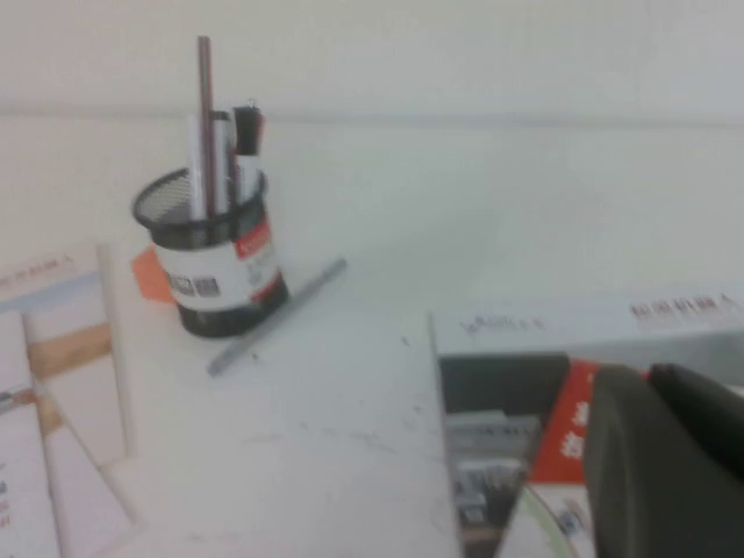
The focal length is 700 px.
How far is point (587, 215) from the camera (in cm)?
58.1
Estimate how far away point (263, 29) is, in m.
0.79
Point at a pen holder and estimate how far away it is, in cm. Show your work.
Pixel: (215, 273)
Edge pixels: (160, 261), (271, 239)
Span in pixels = √((271 − 160)² + (261 − 239)²) = 113 px
Real span ≈ 7.9 cm
Depth = focal length × real span / span in pixels = 700 × 7.9 / 113 = 48.9 cm
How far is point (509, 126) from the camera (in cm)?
75.6
